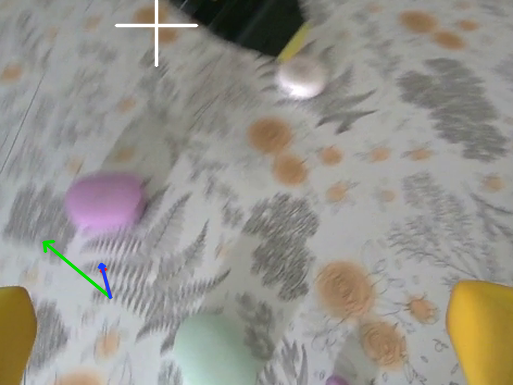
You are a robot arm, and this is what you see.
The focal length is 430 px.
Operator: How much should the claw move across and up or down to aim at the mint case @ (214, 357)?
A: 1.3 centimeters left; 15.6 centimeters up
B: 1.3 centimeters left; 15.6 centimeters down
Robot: B: 1.3 centimeters left; 15.6 centimeters down
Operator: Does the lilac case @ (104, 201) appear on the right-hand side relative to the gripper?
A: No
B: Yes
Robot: A: No
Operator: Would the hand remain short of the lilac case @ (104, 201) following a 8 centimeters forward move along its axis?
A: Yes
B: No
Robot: A: Yes
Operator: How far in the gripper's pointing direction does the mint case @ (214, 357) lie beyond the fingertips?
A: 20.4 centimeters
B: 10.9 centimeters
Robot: B: 10.9 centimeters
